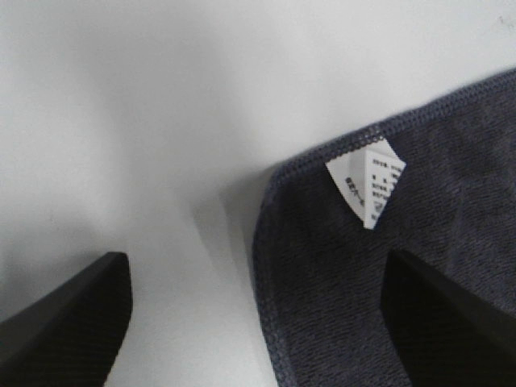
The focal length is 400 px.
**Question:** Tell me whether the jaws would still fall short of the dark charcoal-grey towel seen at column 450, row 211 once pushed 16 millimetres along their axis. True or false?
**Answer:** True.

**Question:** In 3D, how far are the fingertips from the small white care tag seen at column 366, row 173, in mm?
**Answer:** About 59 millimetres.

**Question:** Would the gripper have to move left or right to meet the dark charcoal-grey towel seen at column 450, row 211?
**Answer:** Right.

